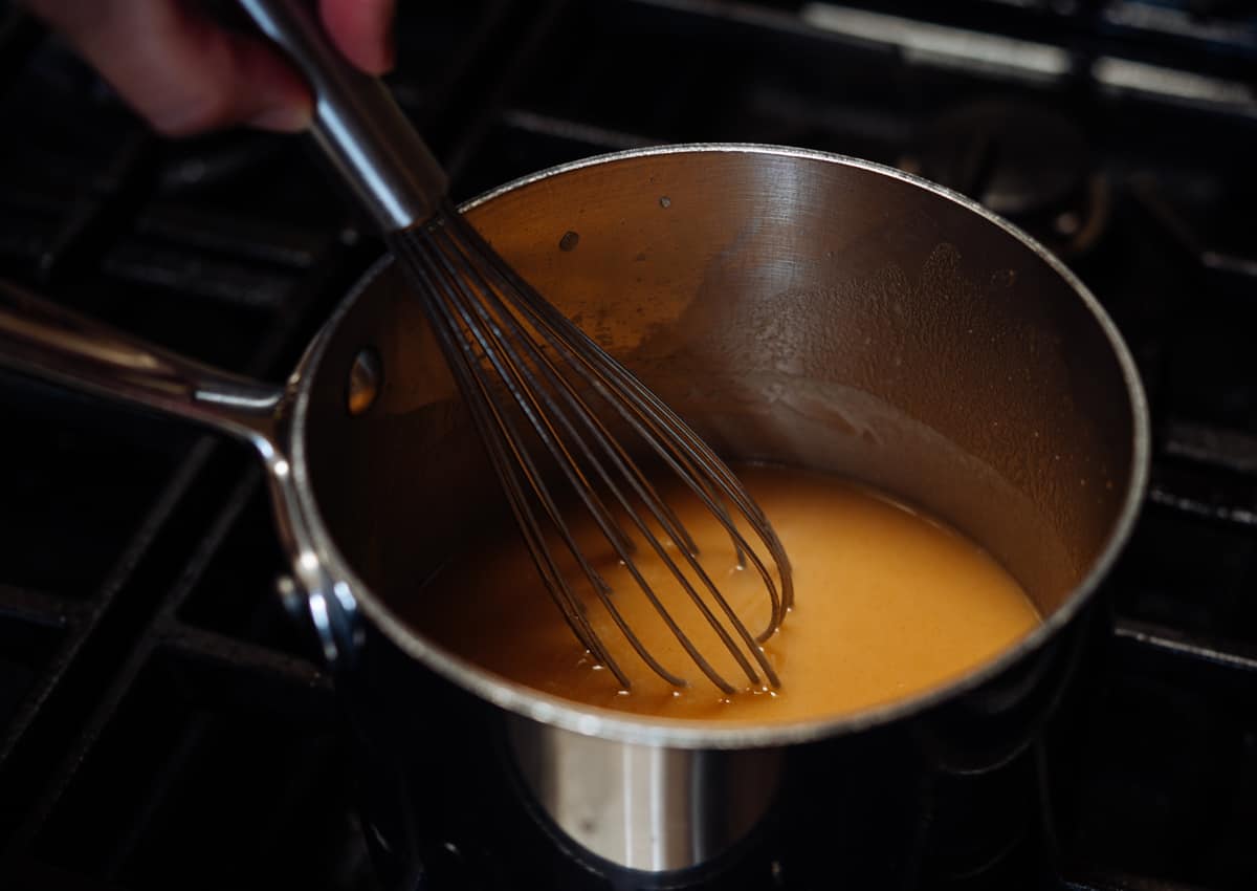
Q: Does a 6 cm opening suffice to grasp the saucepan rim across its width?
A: no
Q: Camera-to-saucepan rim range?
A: roughly 35.1 cm
